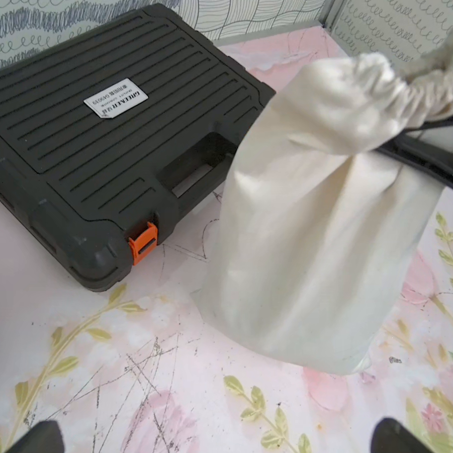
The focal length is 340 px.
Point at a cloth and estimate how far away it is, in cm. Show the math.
Position in the image: (328, 209)
Endpoints: (257, 118), (437, 200)
Apparent span = √((437 - 257)² + (200 - 118)²) = 198 px
Physical span ≈ 9.4 cm
Distance from the camera = focal length · physical span / apparent span = 340 · 9.4 / 198 = 16.1 cm
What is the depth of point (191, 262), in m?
0.43
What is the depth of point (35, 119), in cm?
38.2
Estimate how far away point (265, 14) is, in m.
0.69
